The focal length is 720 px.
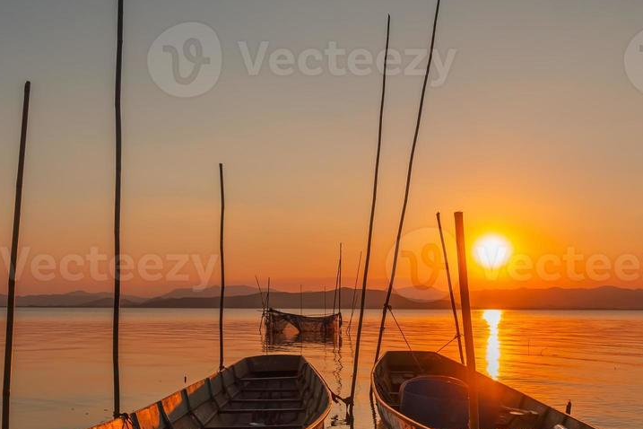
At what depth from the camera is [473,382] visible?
8.23 m

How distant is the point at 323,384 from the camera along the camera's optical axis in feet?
47.9

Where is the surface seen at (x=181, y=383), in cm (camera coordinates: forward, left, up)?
(2995, 603, -730)

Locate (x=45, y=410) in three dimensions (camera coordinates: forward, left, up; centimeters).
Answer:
(2200, 894, -634)

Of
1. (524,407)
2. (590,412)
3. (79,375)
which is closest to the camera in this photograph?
(524,407)

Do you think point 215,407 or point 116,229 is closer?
point 116,229

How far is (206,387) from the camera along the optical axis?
15.0 m

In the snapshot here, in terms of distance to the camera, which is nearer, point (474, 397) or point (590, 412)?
point (474, 397)

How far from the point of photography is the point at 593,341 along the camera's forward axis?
64369 mm

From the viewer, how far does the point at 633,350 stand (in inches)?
2057

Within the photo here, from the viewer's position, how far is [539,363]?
141ft

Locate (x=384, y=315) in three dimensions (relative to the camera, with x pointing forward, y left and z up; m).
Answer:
(17.52, -1.48, -2.49)

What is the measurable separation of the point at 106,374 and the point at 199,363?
26.0ft

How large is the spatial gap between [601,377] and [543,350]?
66.5 feet

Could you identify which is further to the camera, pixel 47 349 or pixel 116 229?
pixel 47 349

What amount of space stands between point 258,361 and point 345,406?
6.36 meters

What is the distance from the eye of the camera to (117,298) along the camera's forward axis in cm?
1020

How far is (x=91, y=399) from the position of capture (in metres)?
24.4

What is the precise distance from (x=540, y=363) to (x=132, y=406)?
27.5 metres

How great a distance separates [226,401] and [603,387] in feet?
66.5

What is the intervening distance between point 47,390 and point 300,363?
12.7 meters

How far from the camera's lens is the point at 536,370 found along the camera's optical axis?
3913cm

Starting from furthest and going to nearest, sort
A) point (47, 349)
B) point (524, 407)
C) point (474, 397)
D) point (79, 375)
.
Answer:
point (47, 349) > point (79, 375) > point (524, 407) > point (474, 397)
